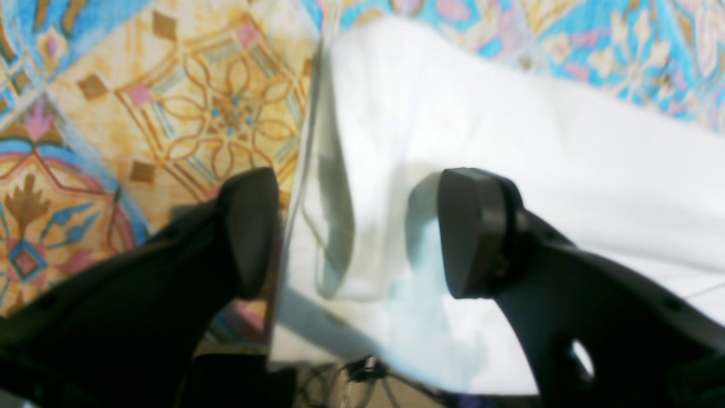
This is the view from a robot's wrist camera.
- Give the depth of the surface at (193, 164) relative to the camera. (Unit: inches)
= 4.7
- Please report the distance between the lens and the surface at (76, 255). (Unit: inches)
= 4.5
- Range to the surface at (436, 147)? (Unit: inches)
= 4.5
- Depth difference? the surface at (401, 325) vs. the surface at (559, 325). (Unit: inches)
= 2.4
- From the surface at (76, 255), how far is the surface at (340, 85)? (Unit: inches)
= 4.6
- Find how much deeper the surface at (453, 318) is than the surface at (340, 85) in this image. (Unit: inches)
= 0.8
